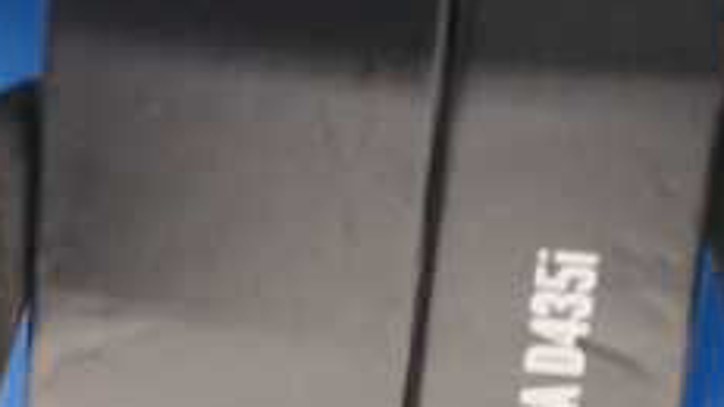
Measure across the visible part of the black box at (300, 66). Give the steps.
True span ~ 2.7 cm
Opposite edges: (50, 49), (438, 76)
Span in the image = sqrt((438 - 50)**2 + (76 - 49)**2) = 389 px
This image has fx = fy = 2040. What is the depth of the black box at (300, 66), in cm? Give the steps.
Distance = focal length * true span / span in the image = 2040 * 2.7 / 389 = 14.2 cm
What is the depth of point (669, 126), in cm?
14.7
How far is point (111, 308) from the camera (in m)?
0.15
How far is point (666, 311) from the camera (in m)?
0.15
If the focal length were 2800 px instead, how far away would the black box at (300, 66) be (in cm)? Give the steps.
Distance = focal length * true span / span in the image = 2800 * 2.7 / 389 = 19.4 cm
